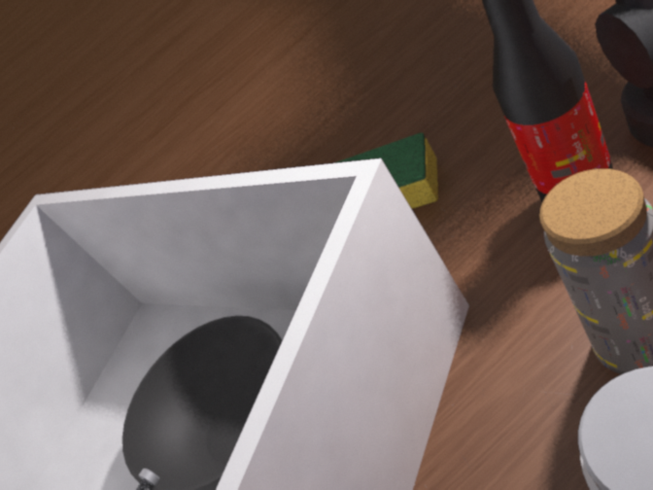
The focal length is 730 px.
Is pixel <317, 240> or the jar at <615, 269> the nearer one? the jar at <615, 269>
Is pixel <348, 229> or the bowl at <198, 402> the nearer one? pixel <348, 229>
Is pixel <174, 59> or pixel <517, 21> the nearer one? pixel <517, 21>
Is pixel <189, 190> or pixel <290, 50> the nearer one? pixel <189, 190>
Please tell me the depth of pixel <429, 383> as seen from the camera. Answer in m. 0.540 m
